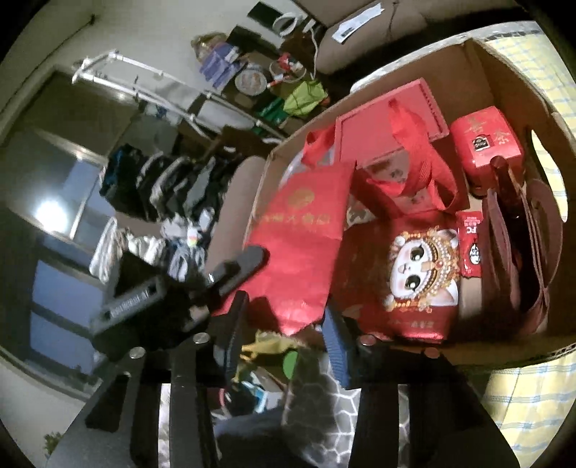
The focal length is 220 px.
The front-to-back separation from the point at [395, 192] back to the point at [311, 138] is 4.5 inches.
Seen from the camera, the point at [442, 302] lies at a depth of 5.3 inches.
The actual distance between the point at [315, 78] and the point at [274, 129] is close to 15.7 inches.
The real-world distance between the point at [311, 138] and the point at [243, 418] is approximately 18.7 inches.
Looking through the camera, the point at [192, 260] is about 30.2 inches away.
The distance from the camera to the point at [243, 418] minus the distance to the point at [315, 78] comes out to -26.1 inches.
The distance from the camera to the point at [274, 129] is 47.6 inches.
